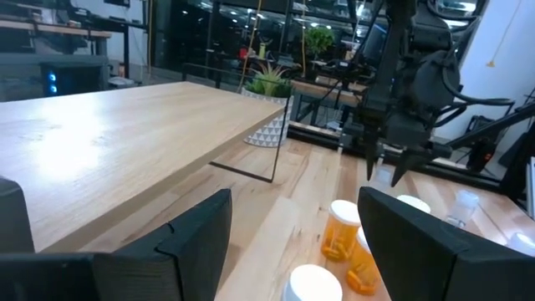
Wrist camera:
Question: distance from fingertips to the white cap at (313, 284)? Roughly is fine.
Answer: Approx. 115 mm

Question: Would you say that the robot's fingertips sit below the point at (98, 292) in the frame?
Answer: No

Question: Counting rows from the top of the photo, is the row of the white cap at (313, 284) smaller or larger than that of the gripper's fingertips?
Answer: Larger

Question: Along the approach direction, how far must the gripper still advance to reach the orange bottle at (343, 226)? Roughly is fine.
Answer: Approx. 175 mm

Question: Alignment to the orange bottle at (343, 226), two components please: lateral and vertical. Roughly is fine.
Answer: Right: 75 mm, down: 134 mm

